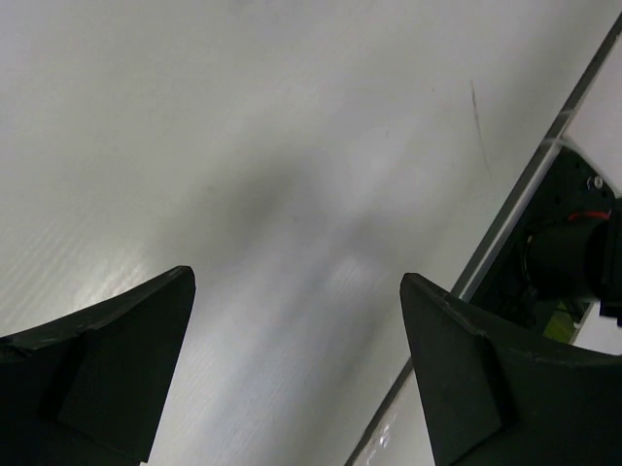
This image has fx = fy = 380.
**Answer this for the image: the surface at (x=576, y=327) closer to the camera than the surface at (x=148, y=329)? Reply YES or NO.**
NO

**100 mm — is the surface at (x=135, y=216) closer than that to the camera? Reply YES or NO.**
NO

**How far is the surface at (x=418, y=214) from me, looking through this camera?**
roughly 300 mm

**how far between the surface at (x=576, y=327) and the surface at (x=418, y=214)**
roughly 194 mm

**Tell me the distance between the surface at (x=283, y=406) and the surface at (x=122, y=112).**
roughly 222 mm

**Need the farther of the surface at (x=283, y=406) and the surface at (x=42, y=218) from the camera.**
the surface at (x=283, y=406)

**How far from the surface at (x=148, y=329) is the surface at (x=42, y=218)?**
roughly 167 mm

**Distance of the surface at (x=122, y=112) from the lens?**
roughly 241 mm

